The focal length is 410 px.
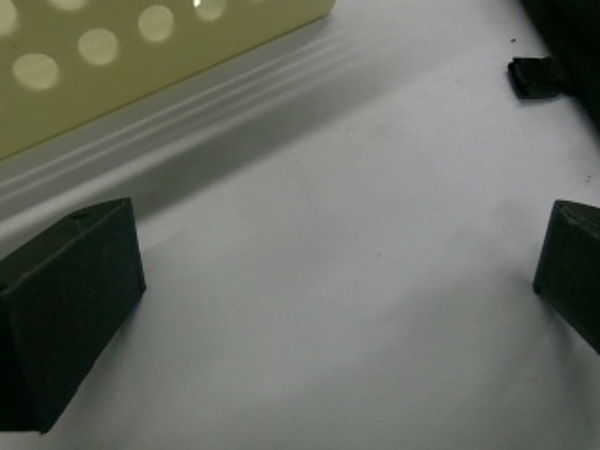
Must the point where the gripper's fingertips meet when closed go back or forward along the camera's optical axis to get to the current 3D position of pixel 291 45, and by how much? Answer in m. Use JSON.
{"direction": "forward", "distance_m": 0.020}

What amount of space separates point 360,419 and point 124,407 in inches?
1.95

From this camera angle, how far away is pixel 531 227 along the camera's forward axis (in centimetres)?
10.1

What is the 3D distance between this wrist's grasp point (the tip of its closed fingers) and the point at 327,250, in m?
0.01

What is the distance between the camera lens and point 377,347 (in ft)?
0.29

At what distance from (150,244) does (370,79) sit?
80 mm

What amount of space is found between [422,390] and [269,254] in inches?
1.82

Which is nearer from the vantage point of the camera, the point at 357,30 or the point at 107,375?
the point at 107,375

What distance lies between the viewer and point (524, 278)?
9.6 centimetres

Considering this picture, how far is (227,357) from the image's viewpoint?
90 mm

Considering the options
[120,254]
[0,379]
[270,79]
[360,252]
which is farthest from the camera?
[270,79]

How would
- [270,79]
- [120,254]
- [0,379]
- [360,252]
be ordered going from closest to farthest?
[0,379], [120,254], [360,252], [270,79]

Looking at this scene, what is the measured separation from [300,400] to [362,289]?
0.092 feet

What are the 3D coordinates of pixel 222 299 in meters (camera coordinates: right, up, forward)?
(-0.018, -0.017, 0.096)

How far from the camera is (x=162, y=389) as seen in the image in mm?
88

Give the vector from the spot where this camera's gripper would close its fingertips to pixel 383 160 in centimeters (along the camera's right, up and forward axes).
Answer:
(0.9, 2.0, 0.0)

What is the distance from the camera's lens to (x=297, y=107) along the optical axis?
0.393ft

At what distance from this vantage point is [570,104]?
0.12 metres

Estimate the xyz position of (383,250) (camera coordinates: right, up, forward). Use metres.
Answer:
(0.021, -0.006, 0.100)

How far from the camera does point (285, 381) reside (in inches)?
3.43

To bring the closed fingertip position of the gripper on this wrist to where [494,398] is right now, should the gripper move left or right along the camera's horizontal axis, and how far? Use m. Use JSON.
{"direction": "right", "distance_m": 0.027}

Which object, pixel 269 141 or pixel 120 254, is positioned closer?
pixel 120 254

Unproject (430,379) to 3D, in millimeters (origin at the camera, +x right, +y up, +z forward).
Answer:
(28, -33, 85)

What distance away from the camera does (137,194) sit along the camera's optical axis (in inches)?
4.24

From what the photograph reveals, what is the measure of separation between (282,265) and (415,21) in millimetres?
97

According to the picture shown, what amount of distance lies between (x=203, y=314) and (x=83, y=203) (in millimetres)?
44
